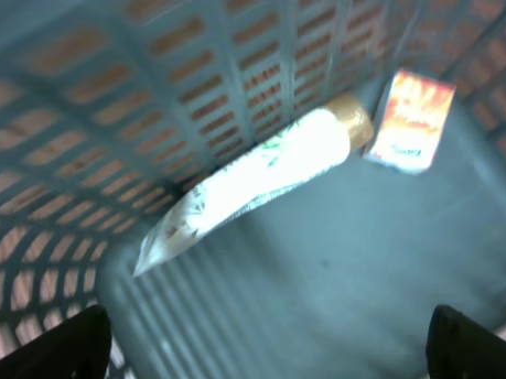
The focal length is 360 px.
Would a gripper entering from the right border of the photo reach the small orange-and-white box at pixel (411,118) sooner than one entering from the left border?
yes
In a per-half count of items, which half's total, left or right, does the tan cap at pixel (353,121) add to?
right
